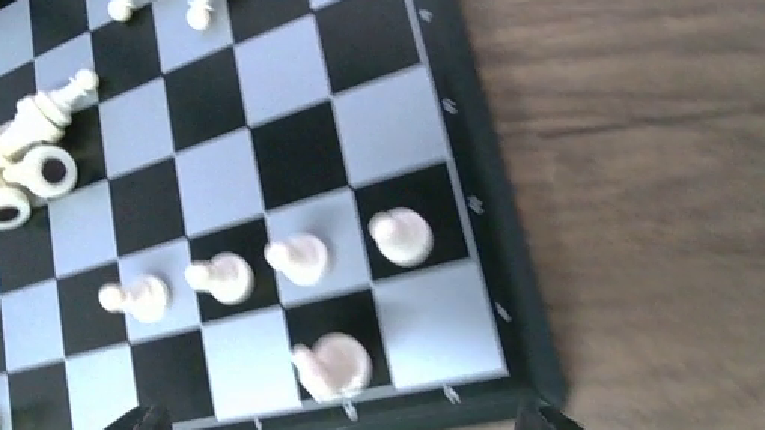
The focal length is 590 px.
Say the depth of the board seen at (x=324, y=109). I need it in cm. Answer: Approximately 20 cm.
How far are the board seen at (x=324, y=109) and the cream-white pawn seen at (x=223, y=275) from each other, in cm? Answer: It's about 6 cm.
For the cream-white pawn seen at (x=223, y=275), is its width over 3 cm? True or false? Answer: False
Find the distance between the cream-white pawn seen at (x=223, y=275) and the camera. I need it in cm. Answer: 19 cm.
